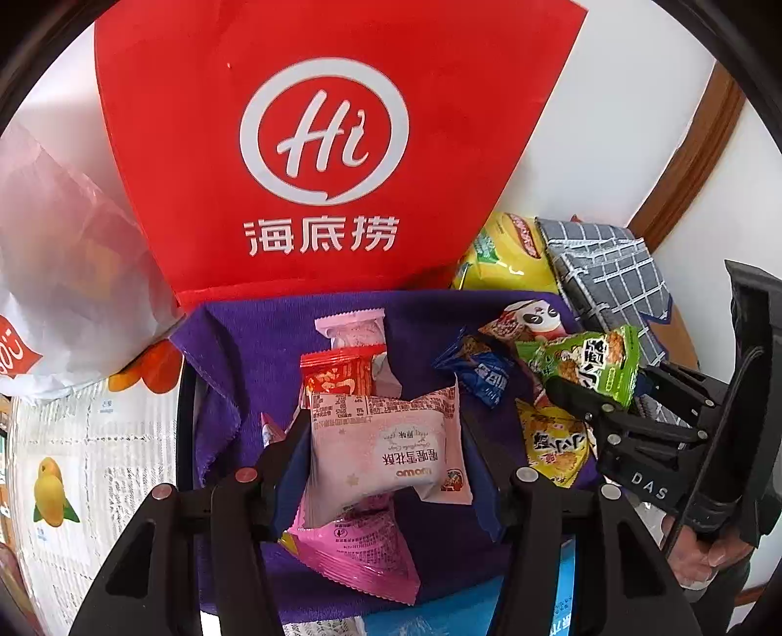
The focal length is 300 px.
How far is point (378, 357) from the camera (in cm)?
18.1
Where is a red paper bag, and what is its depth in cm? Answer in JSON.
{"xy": [297, 147], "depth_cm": 12.0}
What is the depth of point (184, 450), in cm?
14.3
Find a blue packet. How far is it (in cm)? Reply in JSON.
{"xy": [482, 370], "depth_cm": 22.2}
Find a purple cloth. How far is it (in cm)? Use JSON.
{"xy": [245, 347], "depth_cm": 21.0}
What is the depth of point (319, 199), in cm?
15.1
